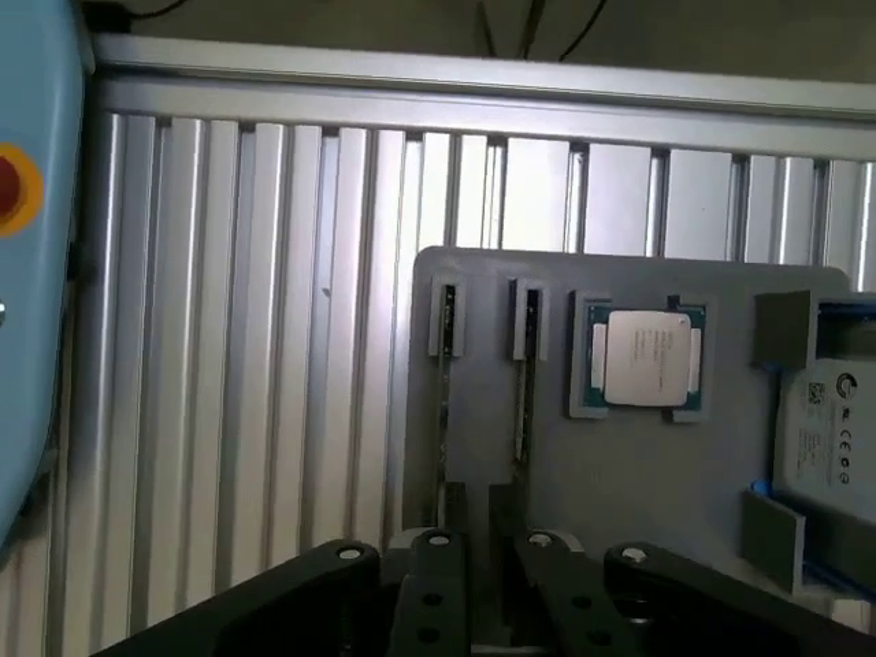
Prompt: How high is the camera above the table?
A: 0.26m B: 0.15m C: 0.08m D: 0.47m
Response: A: 0.26m

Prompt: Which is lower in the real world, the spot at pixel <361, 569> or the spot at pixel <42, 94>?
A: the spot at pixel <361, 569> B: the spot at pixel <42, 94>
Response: B: the spot at pixel <42, 94>

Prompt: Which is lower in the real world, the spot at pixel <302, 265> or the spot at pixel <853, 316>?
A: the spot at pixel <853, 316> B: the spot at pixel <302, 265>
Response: B: the spot at pixel <302, 265>

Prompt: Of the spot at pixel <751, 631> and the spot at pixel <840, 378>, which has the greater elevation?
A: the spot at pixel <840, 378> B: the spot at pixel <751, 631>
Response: B: the spot at pixel <751, 631>

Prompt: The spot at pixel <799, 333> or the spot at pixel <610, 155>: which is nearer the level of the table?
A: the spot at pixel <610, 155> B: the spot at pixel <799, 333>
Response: A: the spot at pixel <610, 155>

